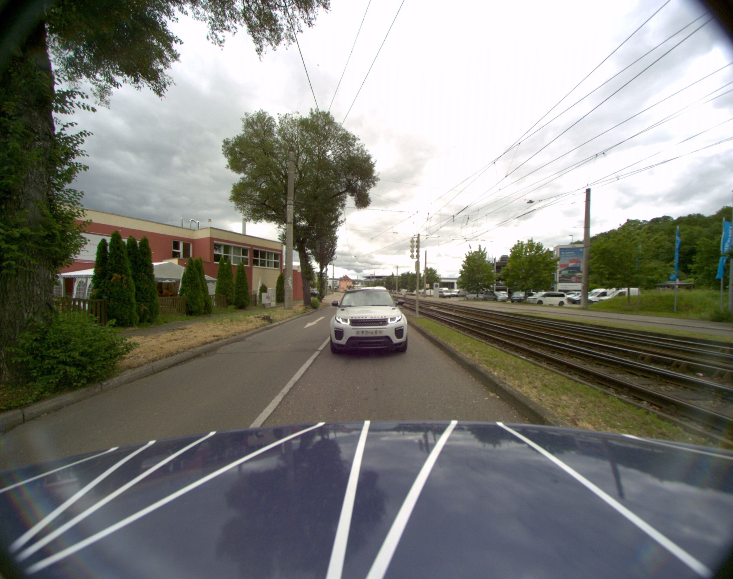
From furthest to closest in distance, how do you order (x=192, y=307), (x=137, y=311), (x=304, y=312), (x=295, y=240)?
(x=295, y=240), (x=304, y=312), (x=192, y=307), (x=137, y=311)

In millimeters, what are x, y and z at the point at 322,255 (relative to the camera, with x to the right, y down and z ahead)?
(-4809, -3829, 27041)

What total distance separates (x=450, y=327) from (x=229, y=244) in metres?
22.2

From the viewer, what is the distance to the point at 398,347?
230 inches

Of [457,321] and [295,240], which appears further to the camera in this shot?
[295,240]

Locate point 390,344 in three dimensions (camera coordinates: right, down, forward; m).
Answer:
(0.51, 1.15, 5.69)

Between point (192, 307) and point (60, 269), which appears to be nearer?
point (60, 269)

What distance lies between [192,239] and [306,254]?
1222 cm

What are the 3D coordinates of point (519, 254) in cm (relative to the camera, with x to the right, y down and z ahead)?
(1912, -481, 3243)

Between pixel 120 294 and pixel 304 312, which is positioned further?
pixel 304 312

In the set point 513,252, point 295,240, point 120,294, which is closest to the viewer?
point 120,294

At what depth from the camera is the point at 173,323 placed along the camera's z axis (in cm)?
1163

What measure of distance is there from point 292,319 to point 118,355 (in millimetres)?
10157

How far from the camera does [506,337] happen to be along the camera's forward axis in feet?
32.6

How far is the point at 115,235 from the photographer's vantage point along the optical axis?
938 cm

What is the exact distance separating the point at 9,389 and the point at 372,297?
6508mm

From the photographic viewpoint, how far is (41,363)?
370 centimetres

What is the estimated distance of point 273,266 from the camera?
29573mm

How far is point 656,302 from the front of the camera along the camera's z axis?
22.3 m

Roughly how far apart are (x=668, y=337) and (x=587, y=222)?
1948 centimetres

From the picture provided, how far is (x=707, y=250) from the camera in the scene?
95.3 ft

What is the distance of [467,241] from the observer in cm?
2085

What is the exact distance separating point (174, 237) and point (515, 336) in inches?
1063
